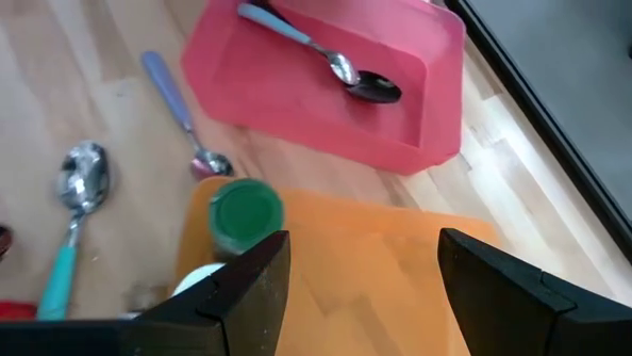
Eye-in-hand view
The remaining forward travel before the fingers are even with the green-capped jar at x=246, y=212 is nine centimetres.
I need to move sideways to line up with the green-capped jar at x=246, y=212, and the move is seven centimetres left.
